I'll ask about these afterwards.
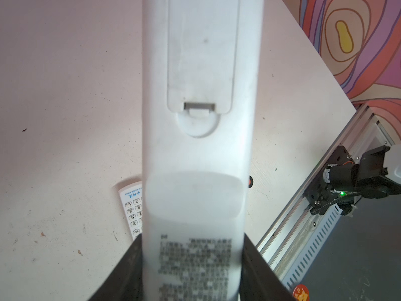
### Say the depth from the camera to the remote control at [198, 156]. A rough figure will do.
7 cm

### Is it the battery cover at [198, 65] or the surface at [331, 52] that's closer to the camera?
the battery cover at [198, 65]

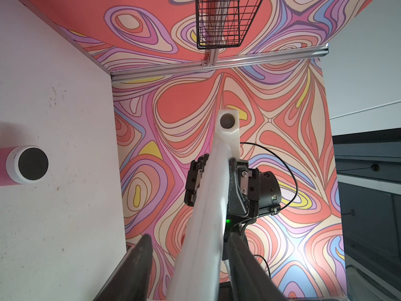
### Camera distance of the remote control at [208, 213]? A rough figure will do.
10 cm

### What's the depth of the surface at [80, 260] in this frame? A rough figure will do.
43 cm

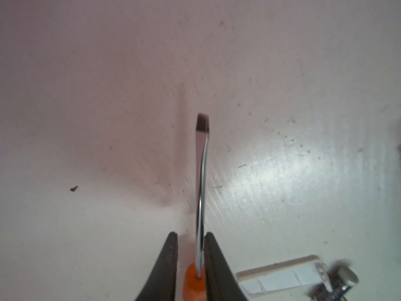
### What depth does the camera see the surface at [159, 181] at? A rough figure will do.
10 cm

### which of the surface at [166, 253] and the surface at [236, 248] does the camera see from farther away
the surface at [236, 248]

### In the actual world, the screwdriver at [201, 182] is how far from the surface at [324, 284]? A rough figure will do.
12 cm

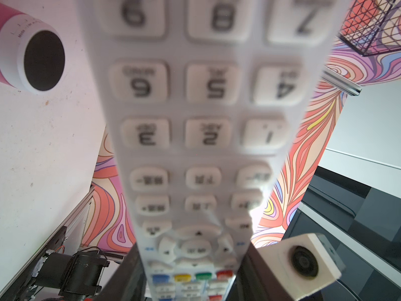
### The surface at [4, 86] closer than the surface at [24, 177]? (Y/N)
Y

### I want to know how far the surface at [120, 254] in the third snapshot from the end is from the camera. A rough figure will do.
64 cm

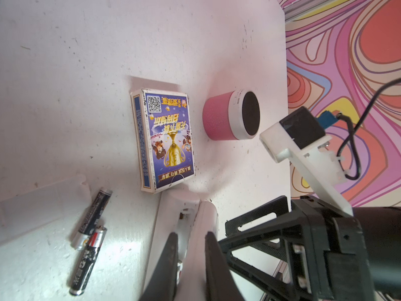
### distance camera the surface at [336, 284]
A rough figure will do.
11 cm

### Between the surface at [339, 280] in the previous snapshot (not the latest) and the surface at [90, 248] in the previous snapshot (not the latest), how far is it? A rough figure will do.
265 cm

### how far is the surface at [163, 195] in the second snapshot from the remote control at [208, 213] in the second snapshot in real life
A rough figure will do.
70 cm

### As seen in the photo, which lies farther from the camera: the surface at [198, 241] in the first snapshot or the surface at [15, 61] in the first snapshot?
the surface at [15, 61] in the first snapshot

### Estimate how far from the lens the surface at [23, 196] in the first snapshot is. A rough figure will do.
25 cm

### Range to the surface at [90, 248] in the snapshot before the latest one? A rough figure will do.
8 cm

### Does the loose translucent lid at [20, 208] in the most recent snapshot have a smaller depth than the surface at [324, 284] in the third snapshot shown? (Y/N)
Y

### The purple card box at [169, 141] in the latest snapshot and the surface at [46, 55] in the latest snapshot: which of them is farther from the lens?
the purple card box at [169, 141] in the latest snapshot

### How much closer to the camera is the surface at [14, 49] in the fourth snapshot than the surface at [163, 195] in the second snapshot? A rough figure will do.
63 cm

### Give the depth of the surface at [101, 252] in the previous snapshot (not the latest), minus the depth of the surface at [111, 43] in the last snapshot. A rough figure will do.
-5 cm

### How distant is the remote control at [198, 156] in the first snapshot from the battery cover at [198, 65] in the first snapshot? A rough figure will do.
3 cm

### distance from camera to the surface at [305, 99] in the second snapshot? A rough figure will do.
77 cm

